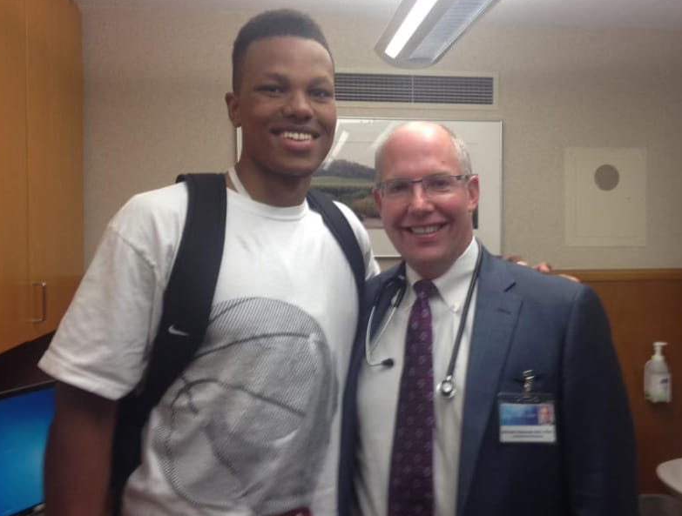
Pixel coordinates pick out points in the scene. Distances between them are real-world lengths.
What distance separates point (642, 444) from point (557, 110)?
64.6 inches

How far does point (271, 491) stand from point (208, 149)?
185cm

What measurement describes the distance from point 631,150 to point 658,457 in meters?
1.48

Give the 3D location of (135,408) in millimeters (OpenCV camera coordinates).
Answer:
(-409, 300, 1200)

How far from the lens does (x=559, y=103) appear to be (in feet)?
9.47

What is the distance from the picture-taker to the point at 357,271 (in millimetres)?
1438

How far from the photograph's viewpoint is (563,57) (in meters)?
2.89

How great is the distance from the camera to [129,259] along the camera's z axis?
1129 millimetres

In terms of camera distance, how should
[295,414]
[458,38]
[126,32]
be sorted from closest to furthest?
[295,414], [458,38], [126,32]

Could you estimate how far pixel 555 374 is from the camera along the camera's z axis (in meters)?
1.28

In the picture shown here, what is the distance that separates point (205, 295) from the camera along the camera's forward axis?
1161mm

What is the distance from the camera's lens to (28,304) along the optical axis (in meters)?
2.00

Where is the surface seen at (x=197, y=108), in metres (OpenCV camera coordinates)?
(-0.64, -0.67, 2.69)

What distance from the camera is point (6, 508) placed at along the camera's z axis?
1.99 m

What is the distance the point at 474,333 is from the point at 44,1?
1915 millimetres

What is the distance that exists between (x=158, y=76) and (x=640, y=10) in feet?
7.07

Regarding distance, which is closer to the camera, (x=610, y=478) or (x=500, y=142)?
(x=610, y=478)

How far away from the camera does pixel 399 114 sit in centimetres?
278

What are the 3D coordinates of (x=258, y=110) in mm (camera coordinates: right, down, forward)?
(-172, -307, 1250)

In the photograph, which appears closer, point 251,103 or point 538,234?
point 251,103

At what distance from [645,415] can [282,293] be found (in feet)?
7.75

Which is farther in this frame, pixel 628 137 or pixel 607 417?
pixel 628 137

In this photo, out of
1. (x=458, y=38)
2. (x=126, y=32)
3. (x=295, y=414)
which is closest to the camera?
(x=295, y=414)
